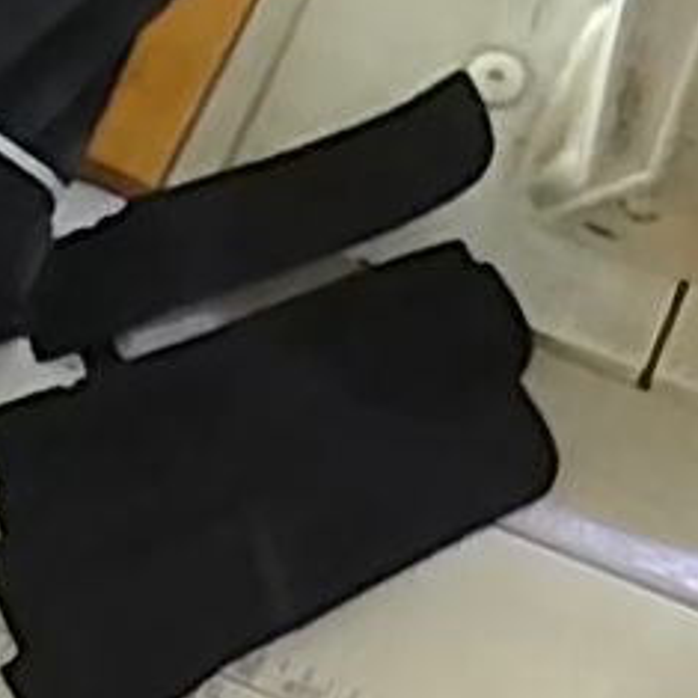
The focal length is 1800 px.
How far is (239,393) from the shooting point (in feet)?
1.214

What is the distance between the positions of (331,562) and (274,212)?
7.7 centimetres

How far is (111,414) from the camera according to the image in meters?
0.370

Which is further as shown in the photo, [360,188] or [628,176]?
[360,188]

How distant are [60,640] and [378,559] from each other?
65 mm

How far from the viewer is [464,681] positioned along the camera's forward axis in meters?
0.354

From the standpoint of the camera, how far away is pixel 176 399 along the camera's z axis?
371 millimetres

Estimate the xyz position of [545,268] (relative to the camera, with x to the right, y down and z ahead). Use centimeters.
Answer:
(4.1, -1.7, 37.7)

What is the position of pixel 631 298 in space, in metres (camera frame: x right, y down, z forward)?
(0.059, -0.010, 0.376)

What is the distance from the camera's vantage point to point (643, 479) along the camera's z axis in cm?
37.0

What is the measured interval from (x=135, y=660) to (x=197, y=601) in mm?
17

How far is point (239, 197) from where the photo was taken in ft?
1.272

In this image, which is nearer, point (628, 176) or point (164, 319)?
point (628, 176)

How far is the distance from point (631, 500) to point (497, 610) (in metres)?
0.037

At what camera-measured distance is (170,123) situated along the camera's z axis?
41.2cm

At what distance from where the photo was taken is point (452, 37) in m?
0.399

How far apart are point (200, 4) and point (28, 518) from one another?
0.129m

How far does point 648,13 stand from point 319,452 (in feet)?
0.379

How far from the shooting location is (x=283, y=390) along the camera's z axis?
1.214ft

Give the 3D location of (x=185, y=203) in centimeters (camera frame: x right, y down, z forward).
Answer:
(-3.5, -3.1, 38.9)
